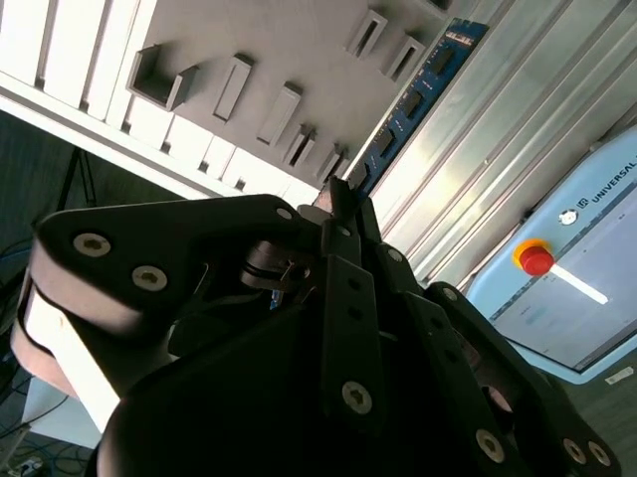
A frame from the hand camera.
Operator: Range to the grey fixture seen at (290, 51), in cm? Number only.
Robot: 32.7
Operator: What's the depth of the spot at (282, 345) in this frame, in cm? Number only.
Robot: 7.8
Operator: Along the viewing direction, how far away is the spot at (53, 35), in cm? Number only.
Robot: 33.1
Operator: Please compute the straight-line distance between the spot at (282, 345) and the grey fixture seen at (290, 51). In cm, please. Number only.
Robot: 30.5
Operator: Is it the spot at (106, 374) or the spot at (379, 210) that's closer to the camera?
Robot: spot at (106, 374)
Operator: In three-dimensional space, how far apart are the spot at (470, 370) and the spot at (106, 374), in cm? Number only.
Robot: 7.2
Operator: Please determine how far apart the spot at (53, 35) and the spot at (309, 74) are. In cm, please. Number only.
Robot: 21.9
Operator: Which object, the spot at (201, 116) or the spot at (470, 370), has more distance to the camera?
Robot: spot at (201, 116)
